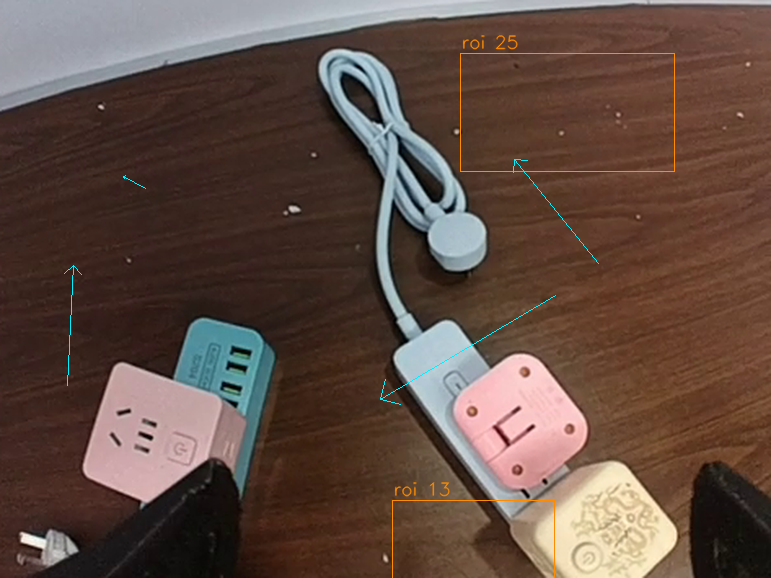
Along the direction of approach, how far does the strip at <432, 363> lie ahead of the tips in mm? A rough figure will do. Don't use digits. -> one hundred eighty-one millimetres
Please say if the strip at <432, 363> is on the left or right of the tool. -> left
